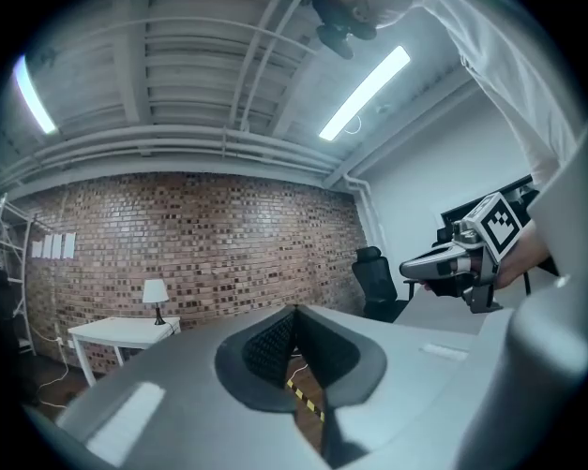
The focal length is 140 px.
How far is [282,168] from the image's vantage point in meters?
2.16

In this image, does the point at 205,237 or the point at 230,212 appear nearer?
the point at 205,237

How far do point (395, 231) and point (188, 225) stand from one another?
2.89 metres

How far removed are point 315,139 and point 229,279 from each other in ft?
7.83

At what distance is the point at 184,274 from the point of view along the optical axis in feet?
3.79

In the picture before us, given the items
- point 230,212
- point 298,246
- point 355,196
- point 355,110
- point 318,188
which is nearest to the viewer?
point 355,110

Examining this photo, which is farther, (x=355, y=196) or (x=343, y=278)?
(x=355, y=196)

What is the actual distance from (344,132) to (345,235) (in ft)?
5.73

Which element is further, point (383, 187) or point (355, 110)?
point (383, 187)

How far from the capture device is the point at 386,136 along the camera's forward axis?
1.46 metres

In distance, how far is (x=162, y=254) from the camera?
1100mm

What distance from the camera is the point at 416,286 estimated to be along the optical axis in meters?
1.80

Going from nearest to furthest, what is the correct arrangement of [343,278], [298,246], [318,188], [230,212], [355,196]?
[230,212], [298,246], [343,278], [318,188], [355,196]

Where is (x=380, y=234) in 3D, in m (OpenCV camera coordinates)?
(1.430, -0.008, 2.136)

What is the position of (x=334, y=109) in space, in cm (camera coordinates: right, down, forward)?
(55.5, -174.9, 153.3)

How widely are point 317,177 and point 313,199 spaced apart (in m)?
0.55

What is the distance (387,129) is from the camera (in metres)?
1.42

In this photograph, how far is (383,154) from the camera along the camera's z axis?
1.74 meters

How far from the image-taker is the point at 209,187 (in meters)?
1.51

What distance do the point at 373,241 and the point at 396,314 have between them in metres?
1.42

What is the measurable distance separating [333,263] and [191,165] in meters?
2.38

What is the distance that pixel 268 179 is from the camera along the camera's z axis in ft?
6.43

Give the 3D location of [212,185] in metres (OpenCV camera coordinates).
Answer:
(-0.993, -0.601, 1.538)
